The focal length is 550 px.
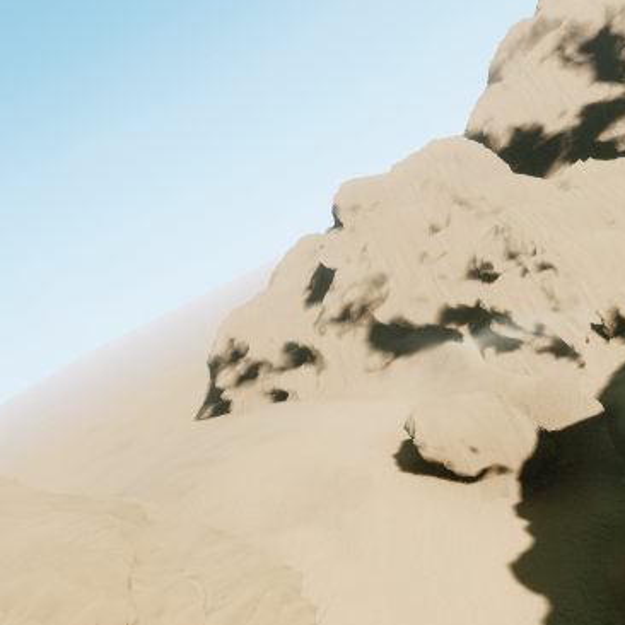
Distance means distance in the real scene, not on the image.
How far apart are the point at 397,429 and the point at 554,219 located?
115ft

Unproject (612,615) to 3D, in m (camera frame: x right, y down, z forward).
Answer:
(13.56, 13.91, 27.08)

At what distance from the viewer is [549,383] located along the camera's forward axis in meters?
52.6

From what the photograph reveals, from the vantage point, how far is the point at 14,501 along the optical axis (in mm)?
29029

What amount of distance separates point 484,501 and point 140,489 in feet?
148

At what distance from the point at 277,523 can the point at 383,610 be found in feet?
38.7

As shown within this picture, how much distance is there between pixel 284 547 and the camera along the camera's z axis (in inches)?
1451

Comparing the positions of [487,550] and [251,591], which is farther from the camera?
[487,550]

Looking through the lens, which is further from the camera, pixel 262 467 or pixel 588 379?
pixel 262 467

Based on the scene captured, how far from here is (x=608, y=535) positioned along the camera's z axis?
1275 inches

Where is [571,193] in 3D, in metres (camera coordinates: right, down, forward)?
(34.48, -16.10, 77.37)

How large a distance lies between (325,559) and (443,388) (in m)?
30.8

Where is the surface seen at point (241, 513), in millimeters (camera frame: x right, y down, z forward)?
(-5801, 15826, 43241)

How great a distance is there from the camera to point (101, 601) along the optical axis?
1871 centimetres

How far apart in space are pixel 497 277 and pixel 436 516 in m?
36.4

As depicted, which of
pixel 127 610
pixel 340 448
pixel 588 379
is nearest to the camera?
pixel 127 610

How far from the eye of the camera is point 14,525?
24651mm

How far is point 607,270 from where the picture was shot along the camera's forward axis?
5611cm

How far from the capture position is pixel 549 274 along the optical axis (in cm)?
5915

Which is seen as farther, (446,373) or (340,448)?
(446,373)

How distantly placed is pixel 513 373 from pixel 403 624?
109 ft

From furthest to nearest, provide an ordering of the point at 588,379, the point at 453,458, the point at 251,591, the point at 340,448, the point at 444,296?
the point at 444,296 → the point at 340,448 → the point at 453,458 → the point at 588,379 → the point at 251,591

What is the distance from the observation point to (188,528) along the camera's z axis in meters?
39.5
